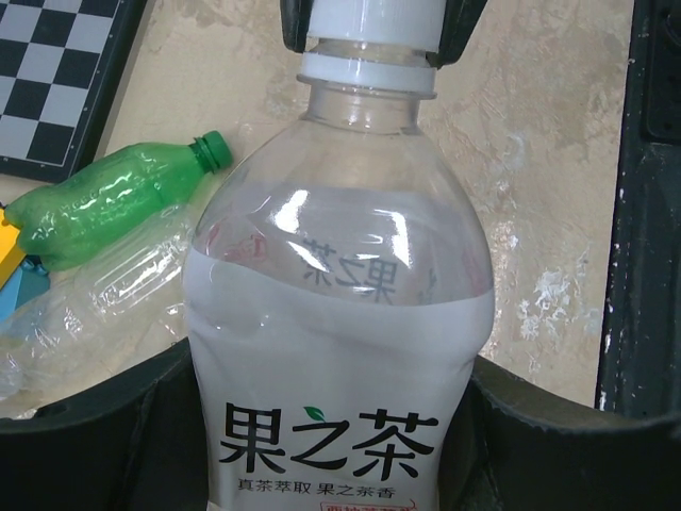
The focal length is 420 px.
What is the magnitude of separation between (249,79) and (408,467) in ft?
1.17

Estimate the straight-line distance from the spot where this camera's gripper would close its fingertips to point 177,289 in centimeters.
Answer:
18.1

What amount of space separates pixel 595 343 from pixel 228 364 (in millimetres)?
297

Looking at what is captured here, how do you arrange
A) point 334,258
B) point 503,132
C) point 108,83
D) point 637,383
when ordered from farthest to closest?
1. point 108,83
2. point 503,132
3. point 637,383
4. point 334,258

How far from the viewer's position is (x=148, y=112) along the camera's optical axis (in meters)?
0.37

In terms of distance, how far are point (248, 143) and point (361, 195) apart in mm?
295

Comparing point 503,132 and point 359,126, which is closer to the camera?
point 359,126

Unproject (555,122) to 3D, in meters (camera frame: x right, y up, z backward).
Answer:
(0.169, 0.110, -0.333)

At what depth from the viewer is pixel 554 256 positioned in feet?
1.03

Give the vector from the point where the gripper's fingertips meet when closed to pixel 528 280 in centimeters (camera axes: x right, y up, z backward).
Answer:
(14.4, 0.8, -16.3)

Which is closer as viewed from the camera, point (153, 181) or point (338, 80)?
point (338, 80)

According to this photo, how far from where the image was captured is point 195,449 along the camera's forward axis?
0.10 m

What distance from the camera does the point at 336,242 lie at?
8.1 cm

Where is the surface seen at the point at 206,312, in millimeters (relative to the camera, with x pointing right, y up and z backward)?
(-29, -11, -85)

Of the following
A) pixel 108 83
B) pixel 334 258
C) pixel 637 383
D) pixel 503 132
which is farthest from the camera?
pixel 108 83

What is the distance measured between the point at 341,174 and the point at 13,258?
335mm

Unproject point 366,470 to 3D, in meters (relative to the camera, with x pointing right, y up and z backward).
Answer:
(0.004, -0.047, -0.092)

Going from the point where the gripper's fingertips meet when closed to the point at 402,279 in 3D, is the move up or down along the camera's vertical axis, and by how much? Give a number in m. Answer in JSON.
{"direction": "up", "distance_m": 0.020}

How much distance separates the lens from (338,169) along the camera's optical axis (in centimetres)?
8.6

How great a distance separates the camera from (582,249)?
31.2cm

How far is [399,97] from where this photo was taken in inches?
3.37

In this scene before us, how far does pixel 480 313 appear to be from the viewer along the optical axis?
8.3 cm

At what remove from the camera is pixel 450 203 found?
3.66 inches

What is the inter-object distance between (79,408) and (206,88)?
351 millimetres

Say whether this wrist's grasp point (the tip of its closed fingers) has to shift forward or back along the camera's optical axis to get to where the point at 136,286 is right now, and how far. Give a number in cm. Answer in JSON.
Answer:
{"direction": "forward", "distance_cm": 13.8}

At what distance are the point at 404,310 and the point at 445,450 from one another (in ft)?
0.16

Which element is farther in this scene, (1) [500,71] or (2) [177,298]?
(1) [500,71]
